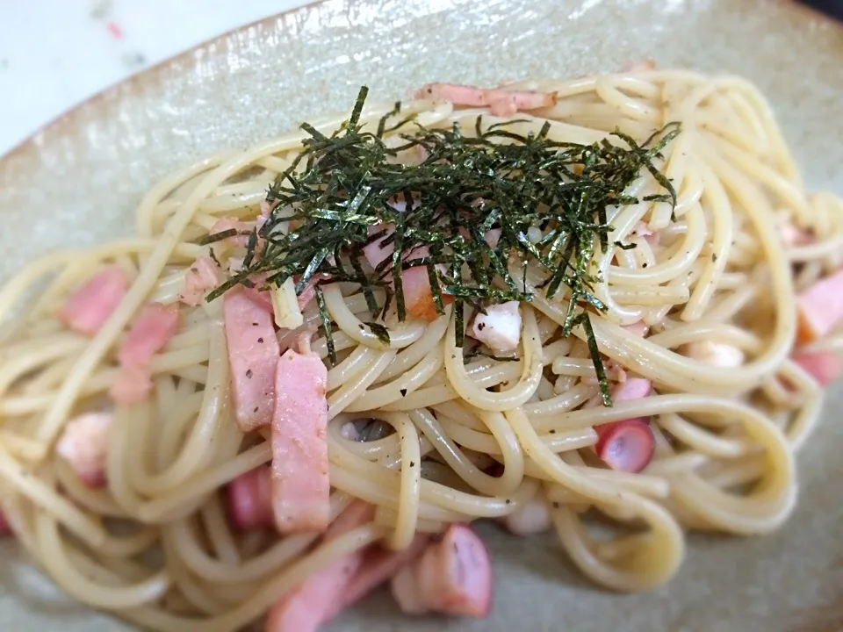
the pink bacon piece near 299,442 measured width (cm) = 0.8
